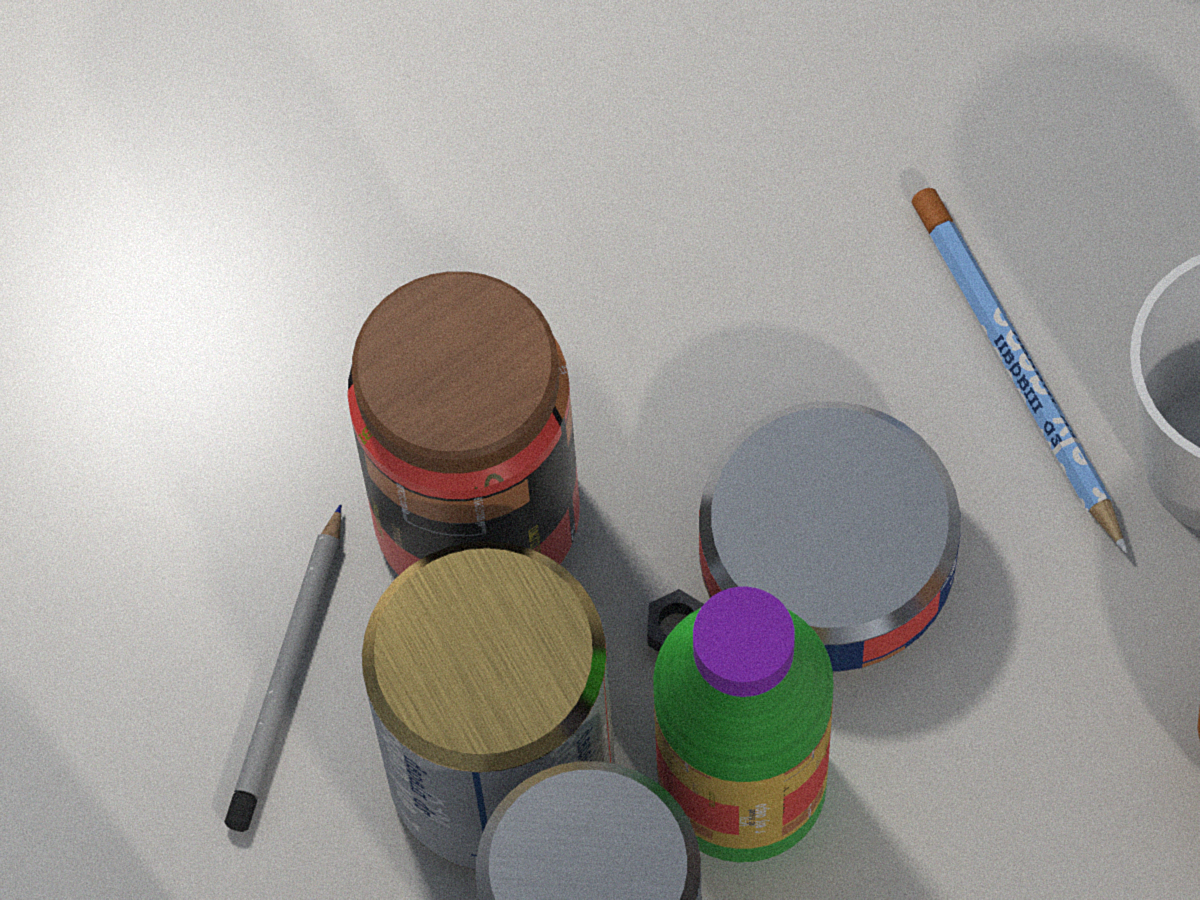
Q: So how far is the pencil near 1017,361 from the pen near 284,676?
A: 27 cm.
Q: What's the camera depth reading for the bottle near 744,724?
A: 124 cm.
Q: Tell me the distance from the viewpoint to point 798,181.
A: 144 cm.
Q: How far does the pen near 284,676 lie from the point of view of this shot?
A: 136 cm.
